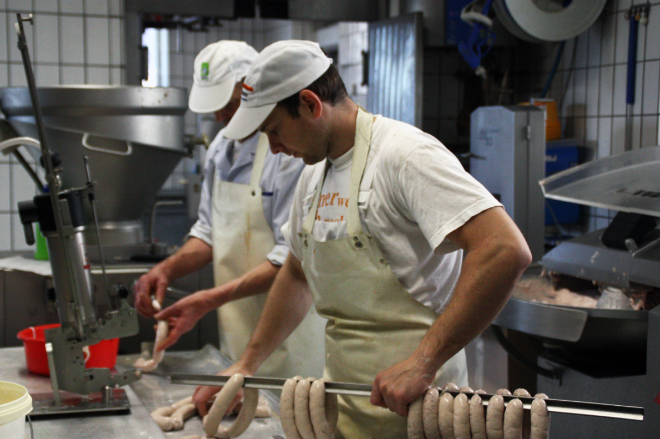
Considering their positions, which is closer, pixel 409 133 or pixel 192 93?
pixel 409 133

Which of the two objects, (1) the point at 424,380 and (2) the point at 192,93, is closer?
(1) the point at 424,380

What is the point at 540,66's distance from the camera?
4.26 metres

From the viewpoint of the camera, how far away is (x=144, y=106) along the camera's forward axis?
8.10 ft

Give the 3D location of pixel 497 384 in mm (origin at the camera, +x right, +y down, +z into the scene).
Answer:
(701, 696, 2796)

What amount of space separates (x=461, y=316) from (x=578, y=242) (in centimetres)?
117

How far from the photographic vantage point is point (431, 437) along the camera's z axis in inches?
47.7

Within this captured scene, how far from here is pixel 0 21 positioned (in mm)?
3247

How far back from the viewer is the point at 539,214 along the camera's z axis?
3311 mm

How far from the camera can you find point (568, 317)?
1.76 metres

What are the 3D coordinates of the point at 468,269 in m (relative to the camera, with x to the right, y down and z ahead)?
(0.25, 0.09, 1.18)

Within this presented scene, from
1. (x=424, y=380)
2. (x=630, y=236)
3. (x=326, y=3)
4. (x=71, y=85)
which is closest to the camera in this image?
(x=424, y=380)

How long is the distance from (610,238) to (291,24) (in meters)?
5.90

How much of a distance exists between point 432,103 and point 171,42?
5492 millimetres

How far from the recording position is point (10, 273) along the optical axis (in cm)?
234

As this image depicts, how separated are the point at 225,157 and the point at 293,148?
0.80 m

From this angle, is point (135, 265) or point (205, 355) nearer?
point (205, 355)

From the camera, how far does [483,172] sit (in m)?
3.49

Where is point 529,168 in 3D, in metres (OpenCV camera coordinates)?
(0.97, -0.25, 3.25)

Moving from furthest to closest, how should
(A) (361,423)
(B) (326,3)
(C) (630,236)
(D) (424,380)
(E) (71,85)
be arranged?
(B) (326,3) > (E) (71,85) > (C) (630,236) > (A) (361,423) > (D) (424,380)

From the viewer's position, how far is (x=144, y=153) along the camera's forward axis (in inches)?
99.3

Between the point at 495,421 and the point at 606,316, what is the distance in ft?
2.41

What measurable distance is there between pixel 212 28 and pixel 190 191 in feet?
14.4
